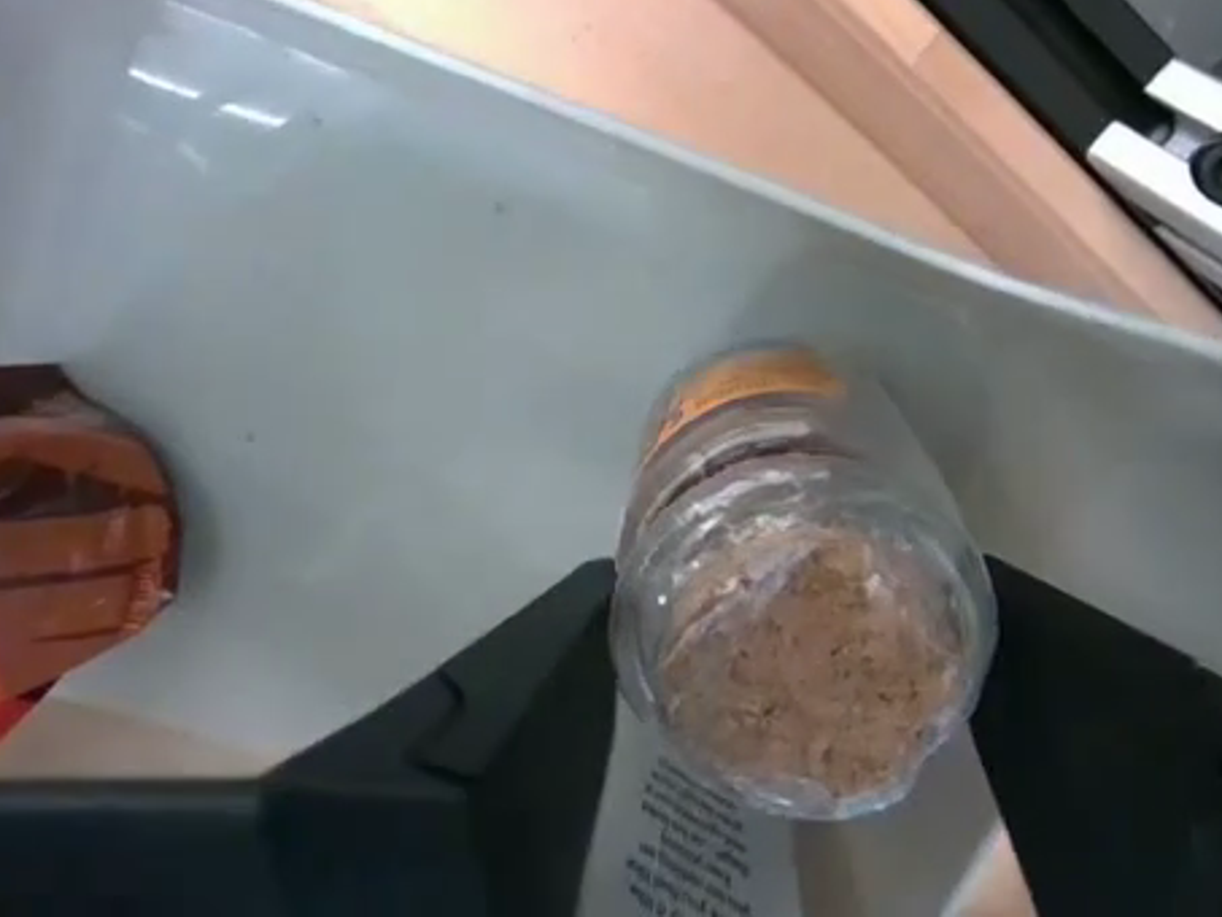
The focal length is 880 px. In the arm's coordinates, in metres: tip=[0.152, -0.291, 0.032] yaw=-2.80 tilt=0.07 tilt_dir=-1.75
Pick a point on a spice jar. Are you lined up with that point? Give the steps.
Spice jar: pixel (799, 618)
Going straight down, the gripper lands at: (789, 591)
Gap right in the picture ≈ -0.002 m
Gap up in the picture ≈ 0.009 m (as if seen from straight overhead; perspective puts the point's pixel below the landing spot)
Picture right, in the arm's axes = (cos(yaw), sin(yaw)) = (cos(-2.80), sin(-2.80)) = (-0.942, -0.335)
Picture up, in the arm's axes = (-sin(yaw), cos(yaw)) = (0.335, -0.942)
Move = gap right * picture right + gap up * picture up = -0.002 * (-0.942, -0.335) + 0.009 * (0.335, -0.942) = (0.005, -0.008) m
Target = tip + move = (0.152, -0.291) + (0.005, -0.008) = (0.157, -0.299) m
Length of the move = sqrt(0.005^2 + (-0.008)^2) = 0.009 m
Lined up (within 0.02 m)? 0.009 < 0.02, so yes
